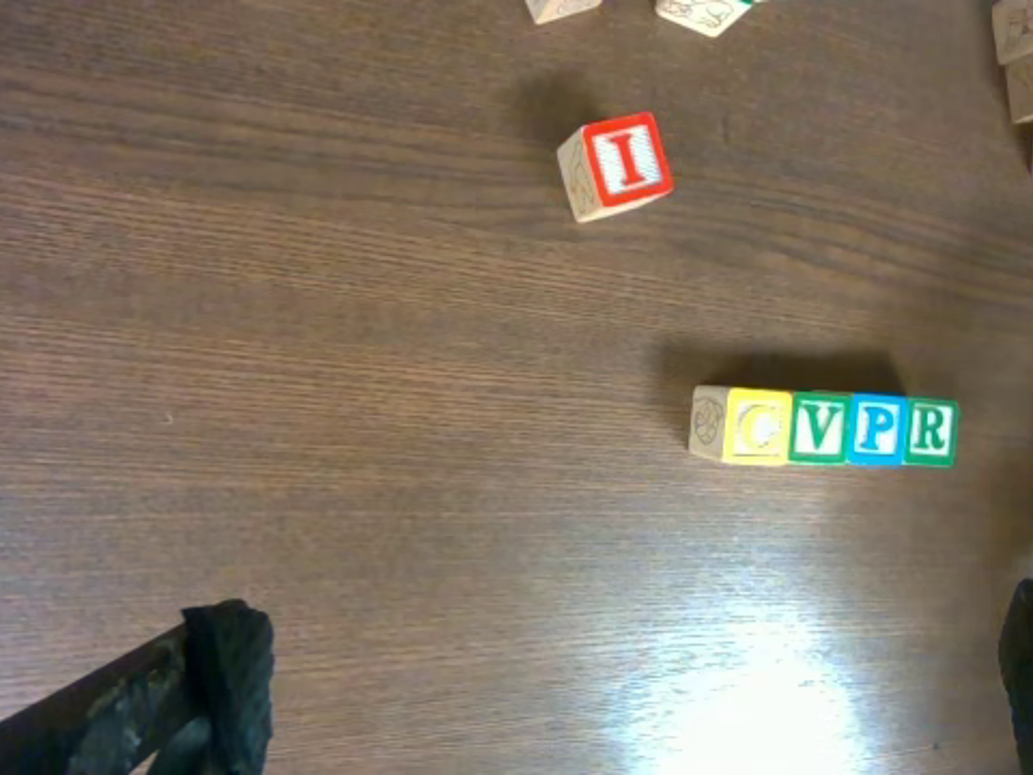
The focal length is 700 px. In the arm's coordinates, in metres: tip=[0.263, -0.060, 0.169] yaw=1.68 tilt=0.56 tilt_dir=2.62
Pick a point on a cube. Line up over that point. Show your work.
Cube: pixel (610, 158)
Going straight down, the gripper lands at: (443, 470)
Error right in the image ~ 0.055 m
Error up in the image ~ 0.116 m
Image right, in the arm's axes = (cos(yaw), sin(yaw)) = (cos(1.68), sin(1.68)) = (-0.109, 0.994)
Image up, in the arm's axes = (-sin(yaw), cos(yaw)) = (-0.994, -0.109)
Move = error right * image right + error up * image up = 0.055 * (-0.109, 0.994) + 0.116 * (-0.994, -0.109) = (-0.121, 0.042) m
New position = tip + move = (0.263, -0.060) + (-0.121, 0.042) = (0.142, -0.018) m
Length of the move = sqrt((-0.121)**2 + 0.042**2) = 0.128 m
Lined up to begin with (within 0.02 m)? 0.128 >= 0.02, so no
